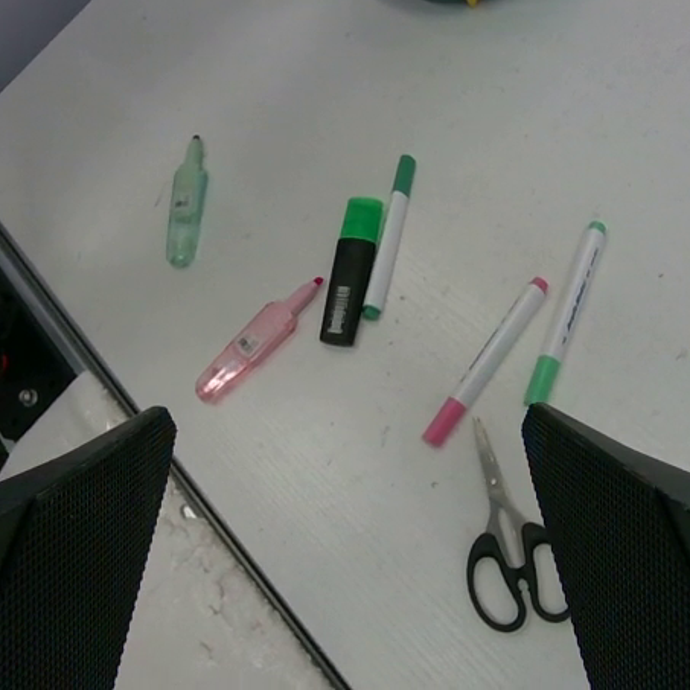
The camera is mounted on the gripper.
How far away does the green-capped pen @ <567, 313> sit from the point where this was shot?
35.8 centimetres
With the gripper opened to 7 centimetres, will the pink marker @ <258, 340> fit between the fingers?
yes
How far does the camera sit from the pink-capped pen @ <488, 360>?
36.4 centimetres
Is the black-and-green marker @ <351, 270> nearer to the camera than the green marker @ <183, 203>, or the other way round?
the black-and-green marker
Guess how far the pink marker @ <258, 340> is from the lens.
41.1 centimetres
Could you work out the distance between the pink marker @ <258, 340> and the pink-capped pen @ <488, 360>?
15.4 centimetres
